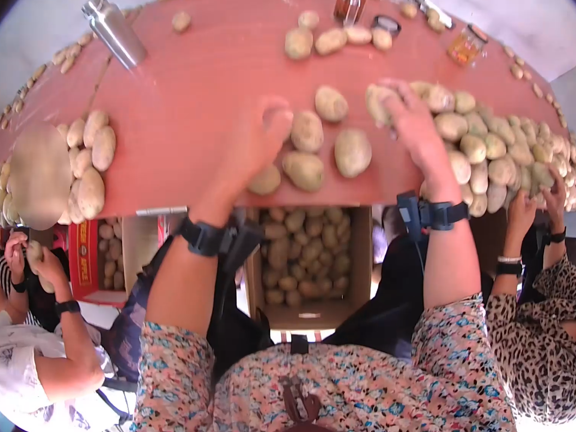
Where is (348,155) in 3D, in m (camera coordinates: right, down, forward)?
(0.089, -0.091, 0.333)

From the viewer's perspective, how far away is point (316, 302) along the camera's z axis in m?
0.65

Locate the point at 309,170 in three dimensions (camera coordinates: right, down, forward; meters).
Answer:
(0.031, -0.066, 0.329)

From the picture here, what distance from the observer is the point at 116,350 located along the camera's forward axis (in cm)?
37.5

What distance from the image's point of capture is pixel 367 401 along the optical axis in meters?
0.17

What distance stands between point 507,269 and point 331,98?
453 millimetres

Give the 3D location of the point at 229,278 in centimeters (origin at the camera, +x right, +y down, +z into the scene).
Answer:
(-7.9, 8.3, 29.8)

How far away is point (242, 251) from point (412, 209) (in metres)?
0.23

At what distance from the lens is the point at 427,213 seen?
27.4 cm

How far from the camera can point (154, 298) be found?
242 millimetres

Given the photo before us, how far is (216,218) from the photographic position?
0.24 metres

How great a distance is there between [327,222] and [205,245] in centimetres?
42.3

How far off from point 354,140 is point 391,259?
0.25 m

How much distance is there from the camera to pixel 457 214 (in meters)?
0.23

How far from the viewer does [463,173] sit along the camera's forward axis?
0.29 meters

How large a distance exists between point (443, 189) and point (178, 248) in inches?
12.45

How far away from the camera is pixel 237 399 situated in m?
0.20
